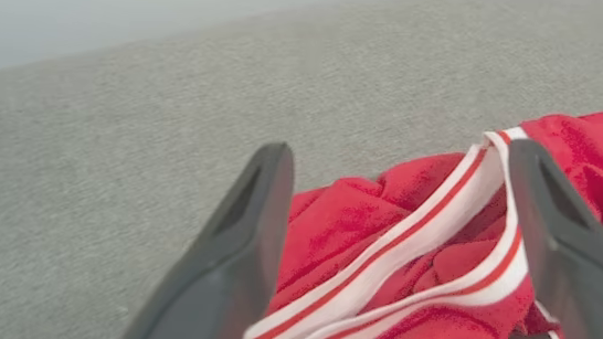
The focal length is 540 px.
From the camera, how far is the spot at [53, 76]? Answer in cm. 36.5 centimeters
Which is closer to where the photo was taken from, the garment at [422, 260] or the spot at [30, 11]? the garment at [422, 260]
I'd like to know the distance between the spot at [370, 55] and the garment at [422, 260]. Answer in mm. 200 millimeters
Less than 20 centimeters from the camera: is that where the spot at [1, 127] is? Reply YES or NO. NO
